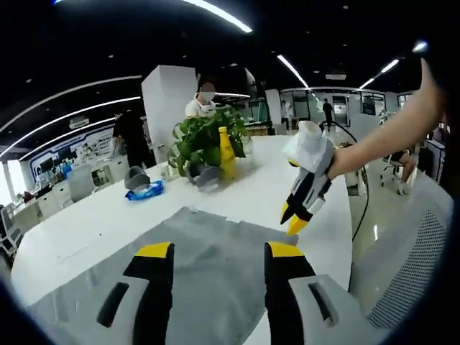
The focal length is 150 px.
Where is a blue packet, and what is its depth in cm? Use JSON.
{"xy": [155, 188], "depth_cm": 57.6}
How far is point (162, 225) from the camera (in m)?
0.38
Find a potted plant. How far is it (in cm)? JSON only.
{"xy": [195, 147], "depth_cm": 59.6}
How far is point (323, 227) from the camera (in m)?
0.27
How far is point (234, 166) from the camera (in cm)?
61.2
